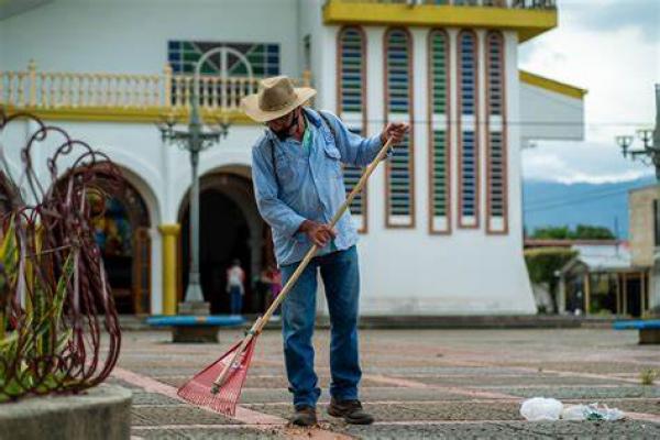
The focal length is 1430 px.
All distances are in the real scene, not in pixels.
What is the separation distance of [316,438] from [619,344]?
546 inches

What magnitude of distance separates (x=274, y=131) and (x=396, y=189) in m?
25.0

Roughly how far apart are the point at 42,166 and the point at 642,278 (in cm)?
2774

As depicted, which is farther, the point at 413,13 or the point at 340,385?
the point at 413,13

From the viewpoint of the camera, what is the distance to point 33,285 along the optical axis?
184 inches

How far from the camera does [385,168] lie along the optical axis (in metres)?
31.7

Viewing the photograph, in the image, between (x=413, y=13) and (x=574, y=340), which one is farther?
(x=413, y=13)

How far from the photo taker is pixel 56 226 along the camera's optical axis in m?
4.79

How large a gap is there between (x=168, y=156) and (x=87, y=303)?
26383mm

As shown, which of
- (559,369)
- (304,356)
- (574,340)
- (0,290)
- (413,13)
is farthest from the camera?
(413,13)

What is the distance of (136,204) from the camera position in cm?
3198

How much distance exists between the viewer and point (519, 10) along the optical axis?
31875mm

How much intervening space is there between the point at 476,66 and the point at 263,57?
16.9ft

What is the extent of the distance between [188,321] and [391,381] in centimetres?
970

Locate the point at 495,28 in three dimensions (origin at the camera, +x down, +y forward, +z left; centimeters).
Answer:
(-430, 3209, -371)

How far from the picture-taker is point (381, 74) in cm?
3153

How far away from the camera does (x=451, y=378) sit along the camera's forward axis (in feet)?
34.7

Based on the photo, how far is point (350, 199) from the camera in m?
6.60

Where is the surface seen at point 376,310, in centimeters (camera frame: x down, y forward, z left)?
(197, 3116, -102)

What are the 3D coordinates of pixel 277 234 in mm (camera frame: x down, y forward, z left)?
(70, 6789, 247)

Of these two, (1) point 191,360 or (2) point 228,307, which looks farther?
(2) point 228,307

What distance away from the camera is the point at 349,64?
31469 millimetres

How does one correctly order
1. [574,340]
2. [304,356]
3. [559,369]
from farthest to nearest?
1. [574,340]
2. [559,369]
3. [304,356]
